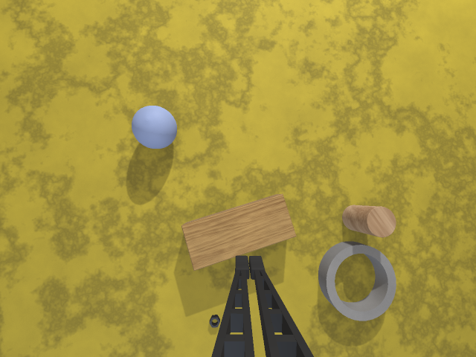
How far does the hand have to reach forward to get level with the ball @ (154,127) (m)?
~0.108 meters
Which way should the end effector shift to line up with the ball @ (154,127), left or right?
left
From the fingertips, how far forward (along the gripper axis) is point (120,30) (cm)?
~18.6 centimeters
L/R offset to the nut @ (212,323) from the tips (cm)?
4.2 centimeters to the left
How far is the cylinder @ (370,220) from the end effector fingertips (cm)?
~19.0 centimeters
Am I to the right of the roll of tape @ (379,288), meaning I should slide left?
no
